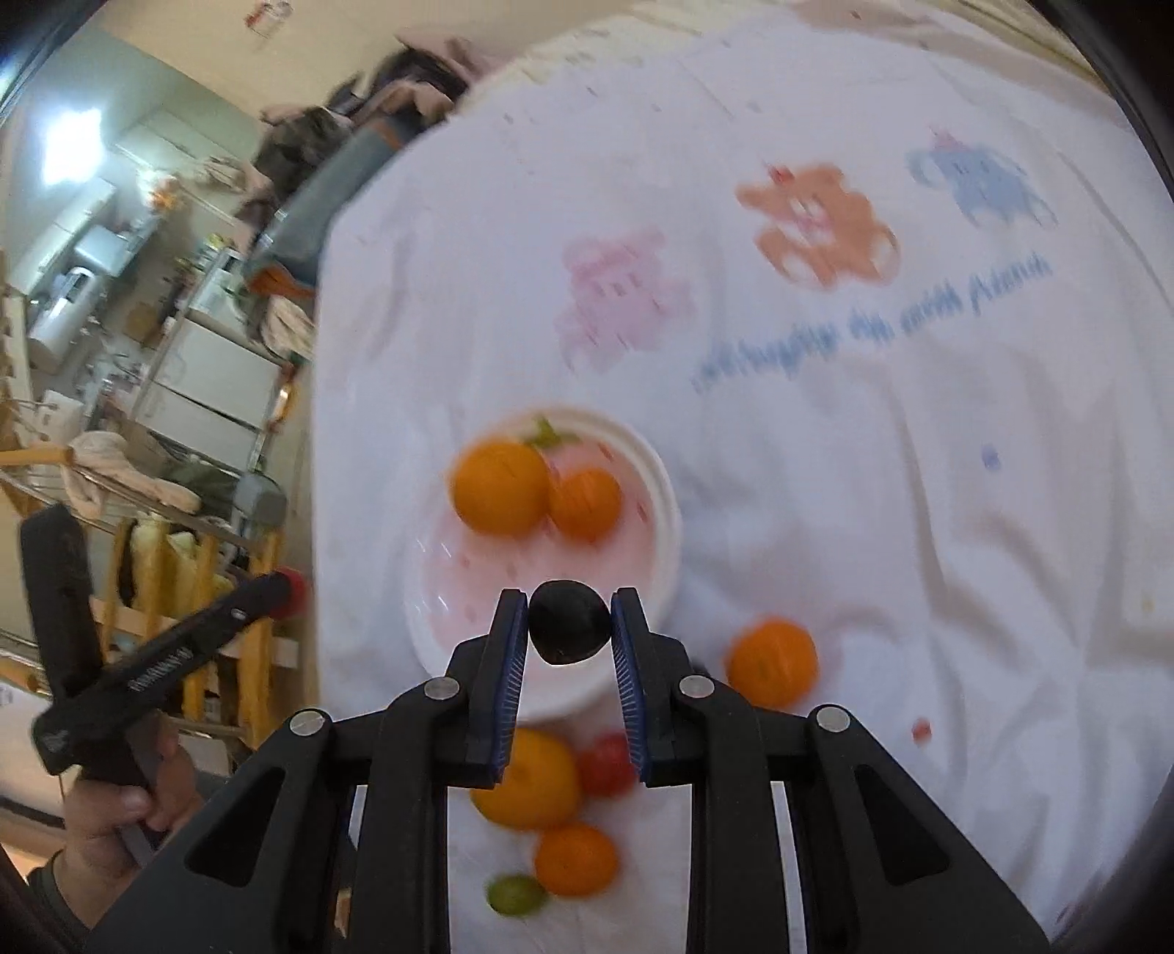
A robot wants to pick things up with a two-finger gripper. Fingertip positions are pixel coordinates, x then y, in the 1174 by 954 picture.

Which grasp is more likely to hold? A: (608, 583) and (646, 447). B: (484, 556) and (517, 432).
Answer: B

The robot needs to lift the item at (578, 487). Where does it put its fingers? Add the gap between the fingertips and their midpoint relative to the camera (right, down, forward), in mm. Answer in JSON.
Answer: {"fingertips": [[515, 550], [525, 436]], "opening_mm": 76, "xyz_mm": [-31, 2, 285]}

